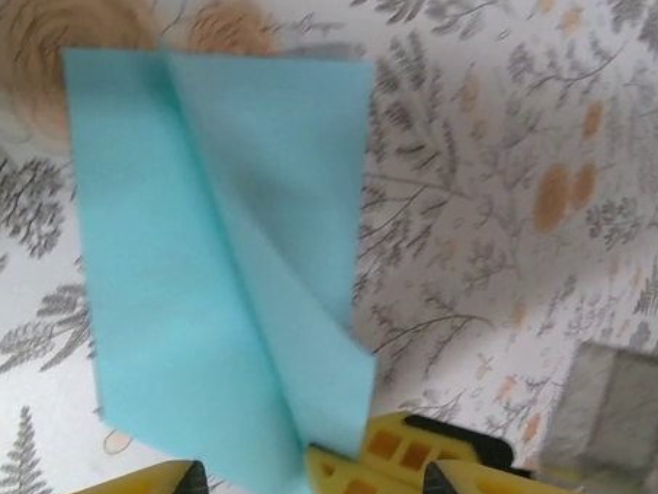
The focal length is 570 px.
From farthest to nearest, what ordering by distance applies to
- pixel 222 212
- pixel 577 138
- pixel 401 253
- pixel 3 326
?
pixel 577 138 > pixel 401 253 > pixel 222 212 > pixel 3 326

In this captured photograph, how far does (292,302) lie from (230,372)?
31 millimetres

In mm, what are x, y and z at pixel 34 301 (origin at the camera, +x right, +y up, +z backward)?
(-73, -13, -136)

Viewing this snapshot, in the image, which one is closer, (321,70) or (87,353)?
(87,353)

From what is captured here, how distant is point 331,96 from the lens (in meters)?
0.189

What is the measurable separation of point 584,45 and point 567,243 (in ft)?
0.370

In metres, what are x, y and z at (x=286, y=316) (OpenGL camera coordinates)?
(-0.014, -0.023, -0.190)

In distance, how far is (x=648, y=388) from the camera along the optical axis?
0.122 m

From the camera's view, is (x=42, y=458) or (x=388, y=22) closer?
(x=42, y=458)

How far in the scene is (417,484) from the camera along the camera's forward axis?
17.9 centimetres

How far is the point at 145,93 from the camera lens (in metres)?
0.145

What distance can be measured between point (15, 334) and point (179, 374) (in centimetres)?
5.1

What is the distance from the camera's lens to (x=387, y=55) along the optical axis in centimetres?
20.4

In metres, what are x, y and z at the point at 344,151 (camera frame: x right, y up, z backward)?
(0.005, 0.033, -0.199)

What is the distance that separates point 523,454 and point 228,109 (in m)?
0.330

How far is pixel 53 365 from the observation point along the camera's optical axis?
0.142 meters

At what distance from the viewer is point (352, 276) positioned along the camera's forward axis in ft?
0.712

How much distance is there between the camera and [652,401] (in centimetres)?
12.0

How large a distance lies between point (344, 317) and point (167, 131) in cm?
10.2

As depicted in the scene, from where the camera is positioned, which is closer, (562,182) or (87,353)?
(87,353)

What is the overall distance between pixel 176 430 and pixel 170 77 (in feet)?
0.347

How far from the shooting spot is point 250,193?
174mm

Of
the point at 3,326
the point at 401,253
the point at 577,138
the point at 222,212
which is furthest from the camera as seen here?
the point at 577,138
